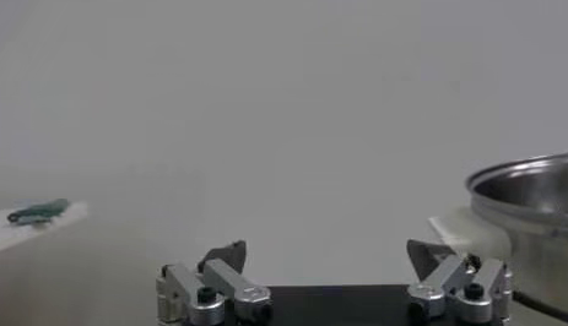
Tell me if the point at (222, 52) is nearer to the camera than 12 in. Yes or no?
no
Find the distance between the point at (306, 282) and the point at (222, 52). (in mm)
about 394 mm
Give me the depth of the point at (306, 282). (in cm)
about 67.0 cm
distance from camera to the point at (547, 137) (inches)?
about 23.2 in
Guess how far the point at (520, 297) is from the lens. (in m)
about 0.288 m
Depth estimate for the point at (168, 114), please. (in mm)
about 648 mm
